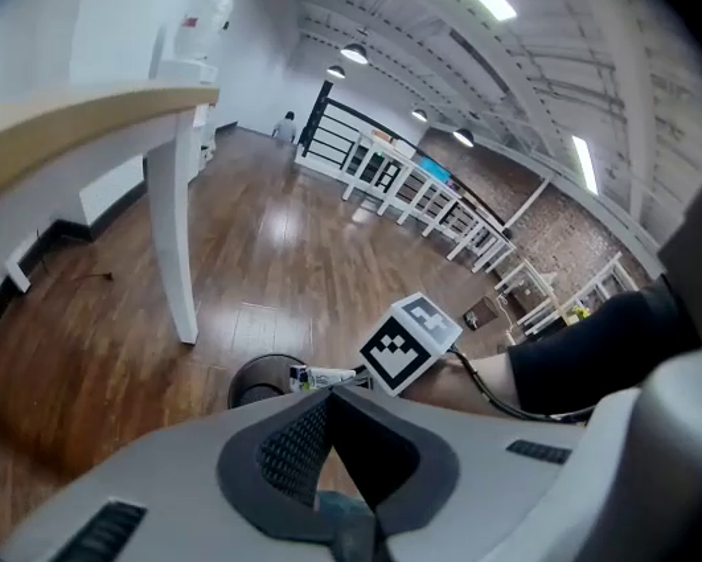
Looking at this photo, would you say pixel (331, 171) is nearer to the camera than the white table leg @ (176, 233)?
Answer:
No
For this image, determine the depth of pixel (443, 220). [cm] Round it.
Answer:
359 centimeters
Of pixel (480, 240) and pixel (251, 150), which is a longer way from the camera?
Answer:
Pixel (480, 240)
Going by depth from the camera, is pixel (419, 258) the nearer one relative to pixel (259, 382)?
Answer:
No
